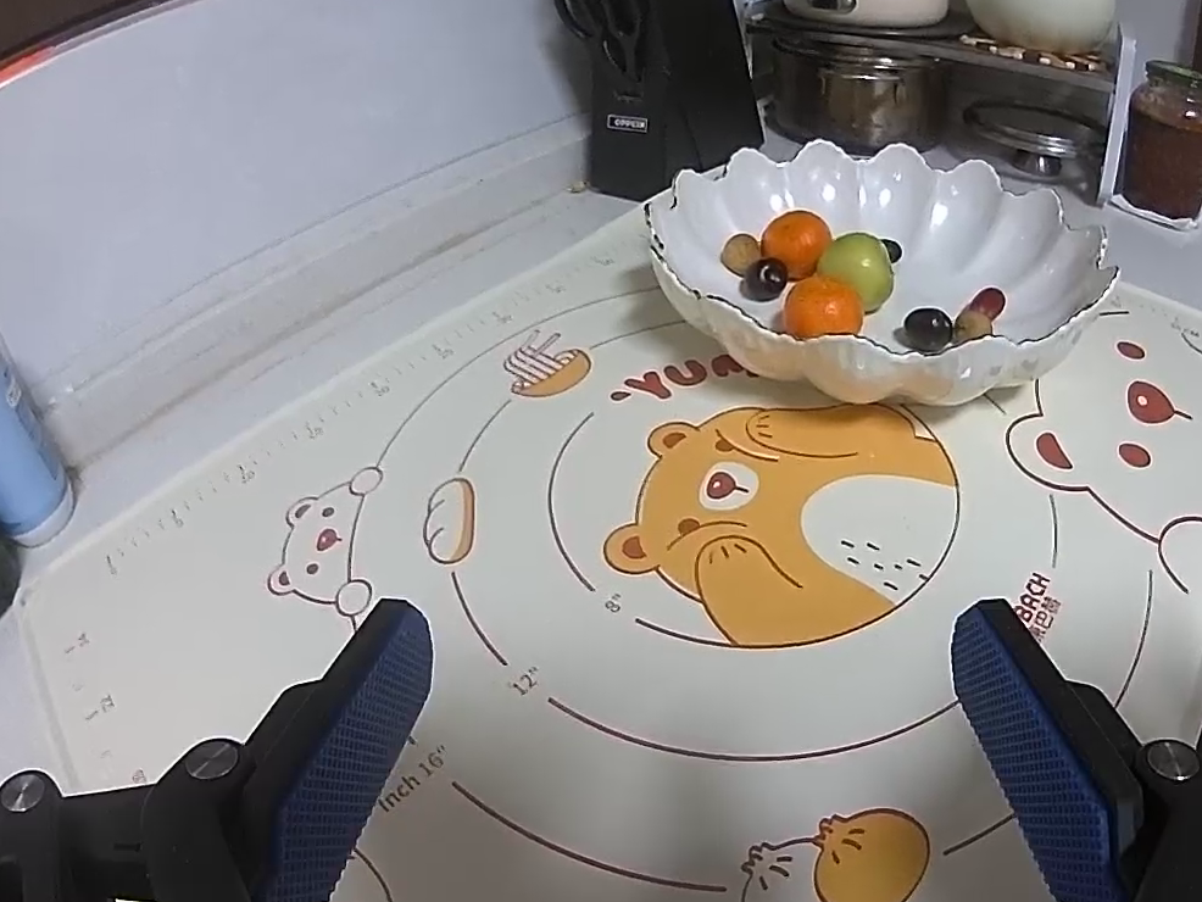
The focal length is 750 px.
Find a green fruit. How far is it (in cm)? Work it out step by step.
Position in the image: (857, 267)
Endpoints: (830, 242), (891, 291)
Size in pixels = √((891 − 830)² + (291 − 242)²) = 78 px
Physical size ≈ 4.7 cm
Depth = focal length × physical size / size in pixels = 750 × 4.7 / 78 = 45.2 cm
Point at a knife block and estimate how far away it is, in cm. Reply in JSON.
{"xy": [671, 66], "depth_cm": 56.3}
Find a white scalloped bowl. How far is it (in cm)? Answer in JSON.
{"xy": [1018, 271], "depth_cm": 47.0}
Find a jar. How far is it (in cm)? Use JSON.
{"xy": [1169, 138], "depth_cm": 56.2}
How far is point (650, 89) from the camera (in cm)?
58.0
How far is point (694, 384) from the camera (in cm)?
42.0
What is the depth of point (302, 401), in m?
0.42
